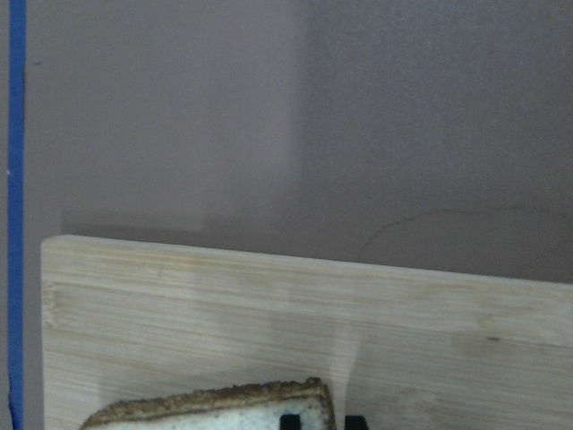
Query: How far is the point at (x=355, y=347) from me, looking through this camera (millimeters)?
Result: 158 mm
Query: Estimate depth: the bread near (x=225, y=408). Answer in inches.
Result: 6.1 in
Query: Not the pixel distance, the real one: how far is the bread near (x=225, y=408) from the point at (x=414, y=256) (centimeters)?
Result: 9.4 cm
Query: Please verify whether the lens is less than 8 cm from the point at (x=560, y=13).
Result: No
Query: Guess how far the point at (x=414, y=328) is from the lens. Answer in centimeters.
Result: 15.2 cm
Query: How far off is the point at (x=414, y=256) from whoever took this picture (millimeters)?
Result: 167 mm
